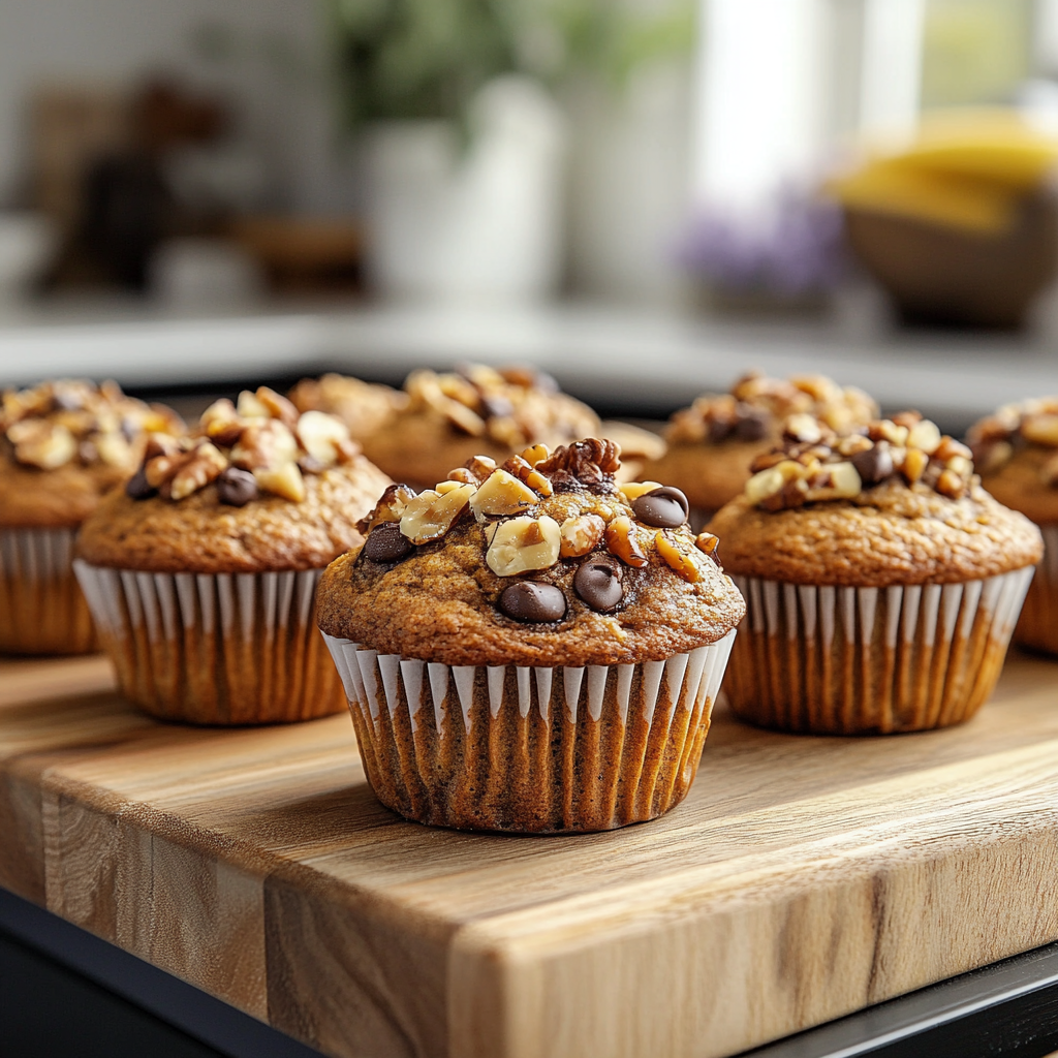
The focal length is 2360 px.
Q: Planning a pinch grasp: is the muffin seen at (531, 646) narrower than the 0.2 m finger gap? Answer in JSON.
A: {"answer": true}
Q: Length of the chocolate chip seen at (533, 602) (longest side) (meters)? Answer in JSON.
A: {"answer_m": 0.011}
Q: So how long's the muffin crown seen at (532, 568) (meters)? Answer in JSON.
A: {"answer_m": 0.069}
Q: Can you estimate how long the walnut piece seen at (523, 545) is (meters)? Answer in JSON.
A: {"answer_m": 0.014}
Q: Give an estimate of the distance between the muffin seen at (531, 646) and the chocolate chip seen at (533, 602). [meters] Answer in JSON.
A: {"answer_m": 0.007}
Q: The walnut piece seen at (523, 545) to the fluted paper cupcake liner seen at (530, 739), how far (meters)? Answer in JSON.
A: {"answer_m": 0.034}
Q: Give me the depth of the walnut piece seen at (523, 545). [meters] Answer in JSON.
A: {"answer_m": 0.409}
